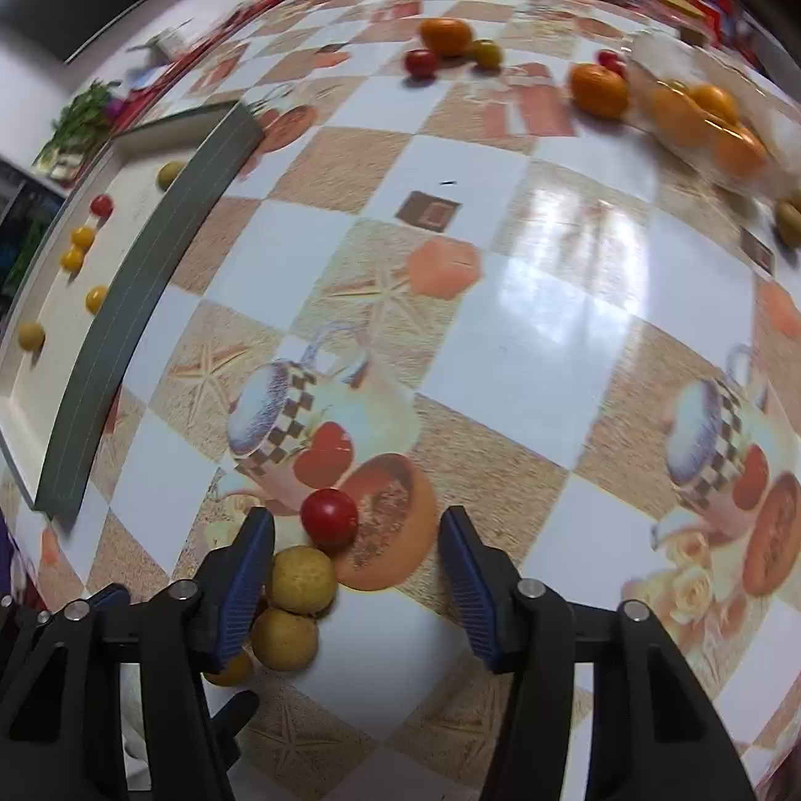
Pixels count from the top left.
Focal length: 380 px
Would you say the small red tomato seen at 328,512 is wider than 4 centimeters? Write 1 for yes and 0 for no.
0

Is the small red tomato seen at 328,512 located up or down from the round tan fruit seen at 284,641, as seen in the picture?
up

